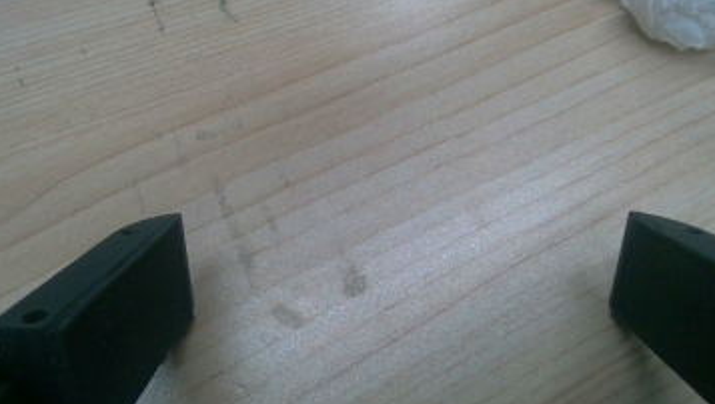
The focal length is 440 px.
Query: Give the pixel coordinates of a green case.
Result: no green case in this image
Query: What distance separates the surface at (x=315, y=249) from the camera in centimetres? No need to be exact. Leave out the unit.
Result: 11
